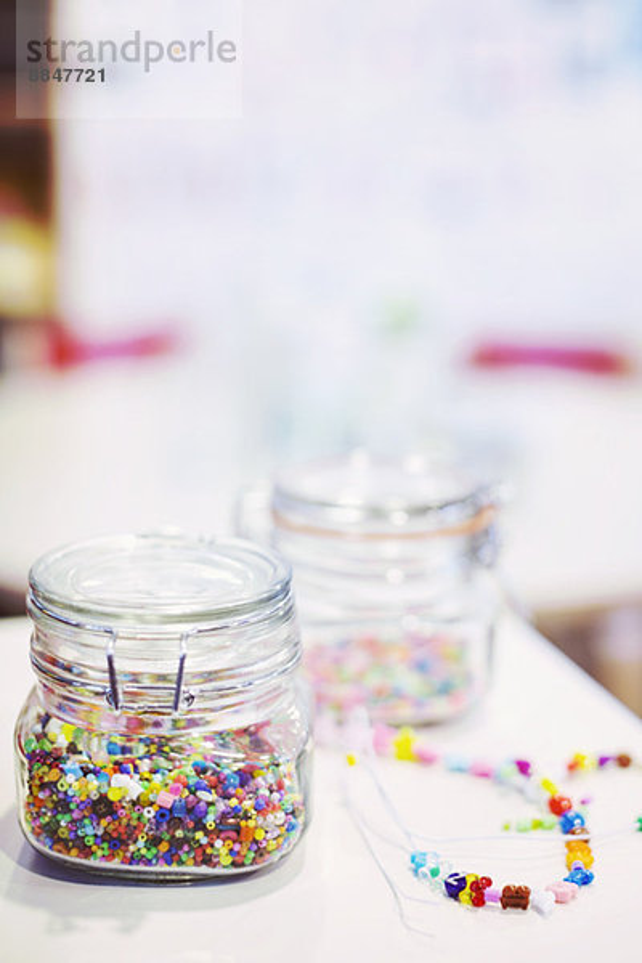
[INFO] spatial distance the glass jar at [164, 708] to the glass jar lid at [162, 623] (metres): 0.031
[INFO] camera proximity the metal wire clasp at [114, 676] vs the second glass jar at [387, 581]: metal wire clasp
[INFO] the metal wire clasp at [114, 676] to the second glass jar at [387, 581] straight line (metres): 0.214
[INFO] the glass jar lid at [162, 623] depth (from camera) (metres): 0.620
[INFO] line length pixel [474, 506] to pixel [180, 679] (metres): 0.233
[INFO] camera proximity pixel [201, 657] vs pixel [474, 506]: pixel [201, 657]
[INFO] the glass jar at [164, 708] observed depth (metres): 0.622
